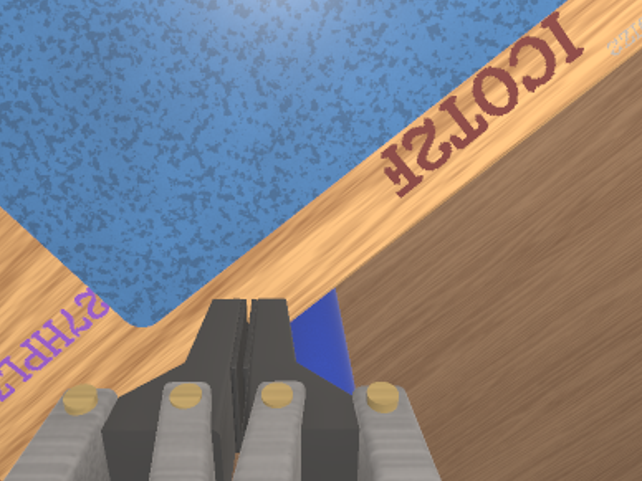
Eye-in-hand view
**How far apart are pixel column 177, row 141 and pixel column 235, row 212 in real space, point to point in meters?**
0.03 m

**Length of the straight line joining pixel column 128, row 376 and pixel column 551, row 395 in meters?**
0.98 m

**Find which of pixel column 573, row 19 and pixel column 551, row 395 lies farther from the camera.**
pixel column 551, row 395

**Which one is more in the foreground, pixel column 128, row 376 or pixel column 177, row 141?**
pixel column 177, row 141

